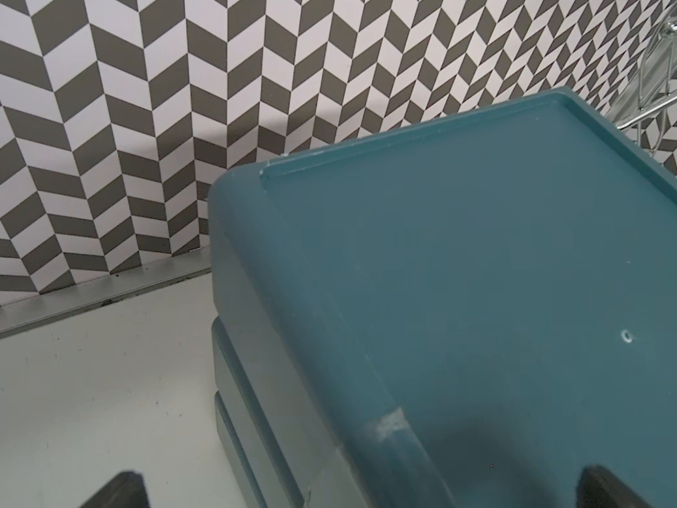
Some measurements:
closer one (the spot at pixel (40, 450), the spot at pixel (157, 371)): The spot at pixel (40, 450).
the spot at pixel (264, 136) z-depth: 0.358 meters.
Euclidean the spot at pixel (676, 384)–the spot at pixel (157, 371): 0.316 meters.
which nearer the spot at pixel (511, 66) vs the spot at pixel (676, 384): The spot at pixel (676, 384).
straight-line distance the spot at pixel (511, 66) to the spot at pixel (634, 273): 0.366 meters.
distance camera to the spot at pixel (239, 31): 0.279 meters.
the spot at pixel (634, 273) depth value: 0.161 meters.
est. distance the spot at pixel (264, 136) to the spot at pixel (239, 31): 0.091 meters.
